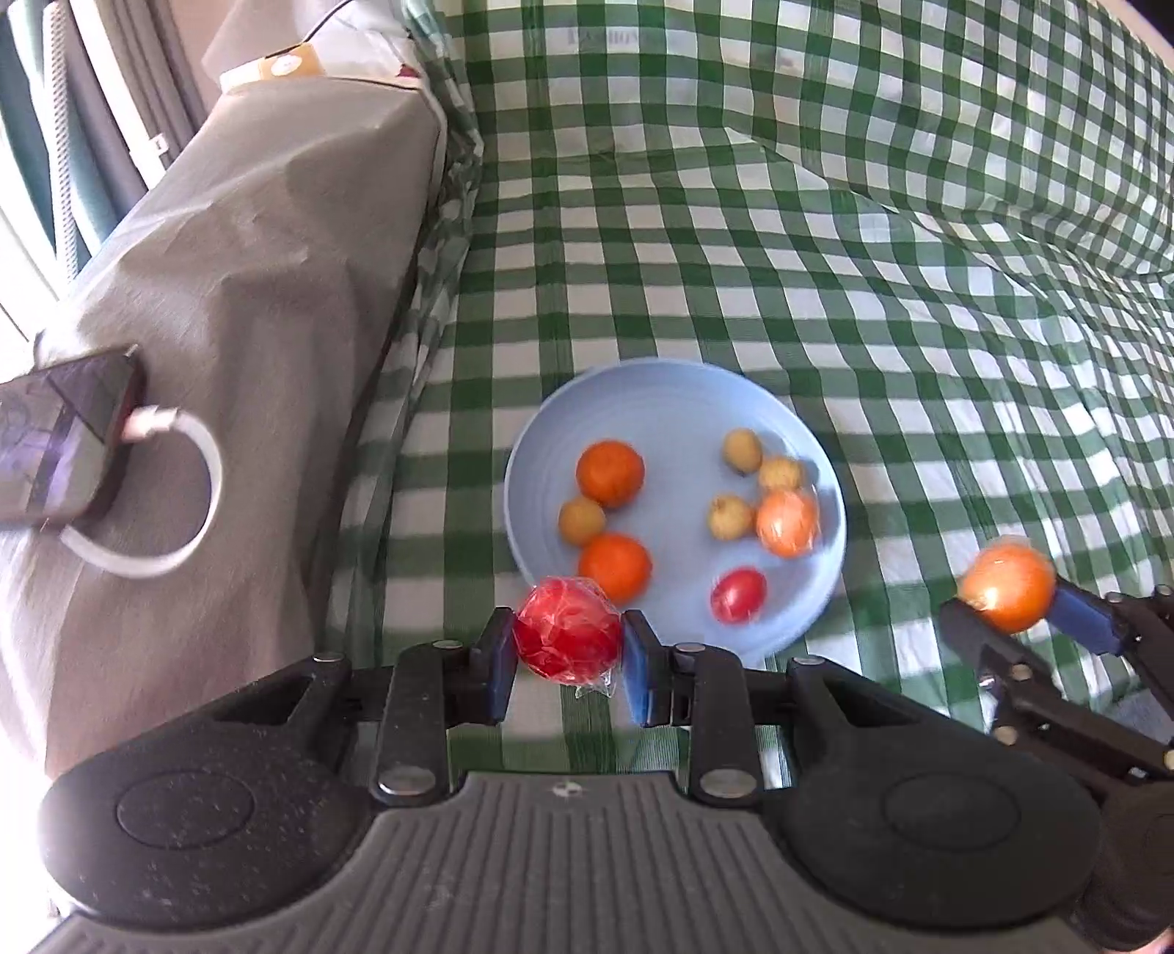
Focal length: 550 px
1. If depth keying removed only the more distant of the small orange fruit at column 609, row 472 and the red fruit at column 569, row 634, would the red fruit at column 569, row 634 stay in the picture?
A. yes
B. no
A. yes
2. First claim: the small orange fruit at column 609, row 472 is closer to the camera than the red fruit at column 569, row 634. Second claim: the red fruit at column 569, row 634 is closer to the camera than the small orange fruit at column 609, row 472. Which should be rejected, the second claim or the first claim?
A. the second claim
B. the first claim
B. the first claim
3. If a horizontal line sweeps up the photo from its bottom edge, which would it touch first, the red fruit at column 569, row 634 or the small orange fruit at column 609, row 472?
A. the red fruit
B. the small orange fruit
A. the red fruit
